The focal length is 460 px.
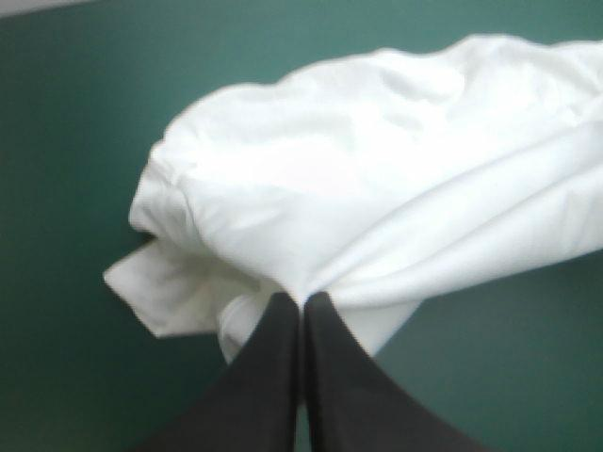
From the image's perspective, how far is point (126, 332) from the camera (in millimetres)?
309

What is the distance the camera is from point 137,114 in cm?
36.3

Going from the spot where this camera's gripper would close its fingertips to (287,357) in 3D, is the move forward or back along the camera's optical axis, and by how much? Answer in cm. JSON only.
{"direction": "back", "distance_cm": 3.4}

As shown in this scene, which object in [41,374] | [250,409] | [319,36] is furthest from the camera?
[319,36]

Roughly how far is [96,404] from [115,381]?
0.64 inches

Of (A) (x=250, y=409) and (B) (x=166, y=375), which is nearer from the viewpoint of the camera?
(A) (x=250, y=409)

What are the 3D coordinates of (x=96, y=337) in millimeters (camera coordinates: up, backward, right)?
(-88, -307, -131)

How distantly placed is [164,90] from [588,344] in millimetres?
368

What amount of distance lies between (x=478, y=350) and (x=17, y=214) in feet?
1.092

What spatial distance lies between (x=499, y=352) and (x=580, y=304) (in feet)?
0.243

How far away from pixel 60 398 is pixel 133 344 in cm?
5.2

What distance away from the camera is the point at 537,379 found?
1.063 feet

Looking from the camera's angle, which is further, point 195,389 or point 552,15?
point 552,15

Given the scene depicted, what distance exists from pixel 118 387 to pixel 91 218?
116mm

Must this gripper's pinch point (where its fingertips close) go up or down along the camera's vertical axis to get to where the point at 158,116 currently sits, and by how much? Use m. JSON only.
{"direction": "up", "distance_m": 0.099}

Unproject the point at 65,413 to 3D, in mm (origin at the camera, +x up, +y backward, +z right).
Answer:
(-131, -291, -144)

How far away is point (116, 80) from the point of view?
1.217 feet

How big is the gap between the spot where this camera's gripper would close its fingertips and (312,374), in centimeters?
3.0

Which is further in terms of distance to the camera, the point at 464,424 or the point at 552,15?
the point at 552,15

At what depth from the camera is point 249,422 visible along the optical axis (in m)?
0.065

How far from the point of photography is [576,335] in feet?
1.102

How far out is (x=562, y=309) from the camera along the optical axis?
13.35 inches

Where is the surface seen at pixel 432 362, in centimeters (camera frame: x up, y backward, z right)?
(-10.8, -31.8, 9.1)

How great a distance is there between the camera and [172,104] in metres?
0.369

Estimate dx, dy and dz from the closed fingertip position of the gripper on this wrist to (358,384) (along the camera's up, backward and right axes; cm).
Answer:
(0.2, 4.4, 0.8)

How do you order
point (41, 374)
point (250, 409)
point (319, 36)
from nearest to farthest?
point (250, 409)
point (41, 374)
point (319, 36)

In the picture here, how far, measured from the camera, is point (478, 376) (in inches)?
12.58
